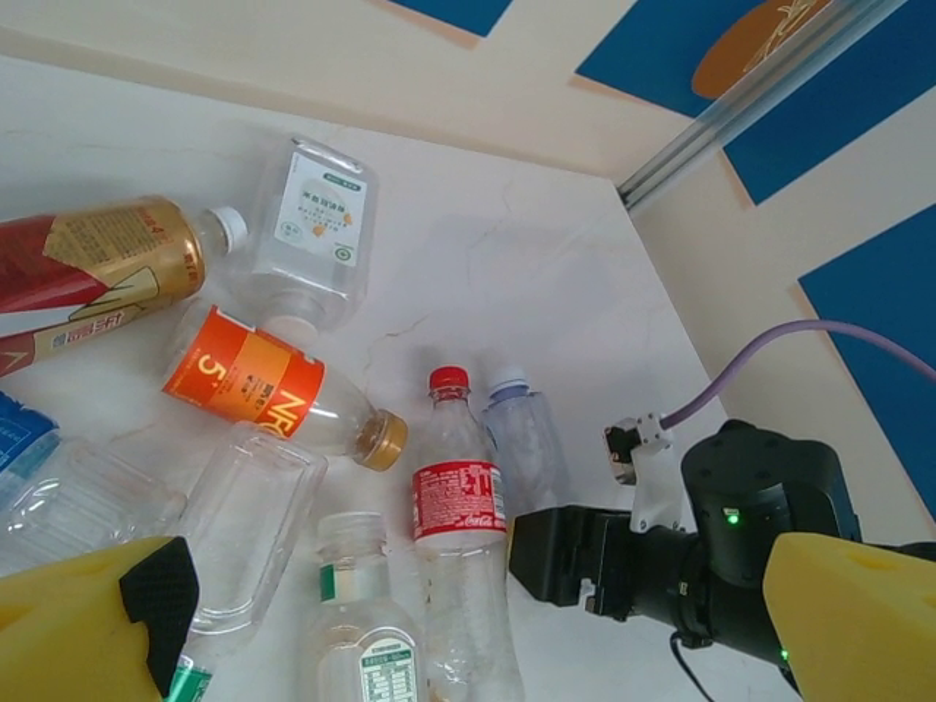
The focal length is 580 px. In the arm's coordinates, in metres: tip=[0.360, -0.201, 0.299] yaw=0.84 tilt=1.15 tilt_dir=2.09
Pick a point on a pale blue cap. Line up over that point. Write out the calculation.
Pale blue cap: at (508, 380)
Spot straight below the gripper: (161, 686)
Error right in the picture ≈ 0.200 m
Error up in the picture ≈ 0.228 m
Picture right, in the arm's axes = (cos(yaw), sin(yaw)) = (cos(0.84), sin(0.84)) = (0.667, 0.745)
Picture up, in the arm's axes = (-sin(yaw), cos(yaw)) = (-0.745, 0.667)
Move = error right × picture right + error up × picture up = 0.200 × (0.667, 0.745) + 0.228 × (-0.745, 0.667) = (-0.036, 0.301) m
Target = tip + move = (0.360, -0.201) + (-0.036, 0.301) = (0.324, 0.100) m
Distance to move = √((-0.036)² + 0.301²) = 0.303 m
Already lined up (within 0.02 m)? 0.303 ≥ 0.02, so no
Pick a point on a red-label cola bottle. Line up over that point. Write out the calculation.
Red-label cola bottle: at (457, 497)
Spot straight below the gripper: (161, 686)
Error right in the picture ≈ 0.140 m
Error up in the picture ≈ 0.109 m
Picture right, in the arm's axes = (cos(yaw), sin(yaw)) = (cos(0.84), sin(0.84)) = (0.667, 0.745)
Picture up, in the arm's axes = (-sin(yaw), cos(yaw)) = (-0.745, 0.667)
Move = error right × picture right + error up × picture up = 0.140 × (0.667, 0.745) + 0.109 × (-0.745, 0.667) = (0.012, 0.177) m
Target = tip + move = (0.360, -0.201) + (0.012, 0.177) = (0.372, -0.024) m
Distance to move = √(0.012² + 0.177²) = 0.177 m
Already lined up (within 0.02 m)? 0.177 ≥ 0.02, so no
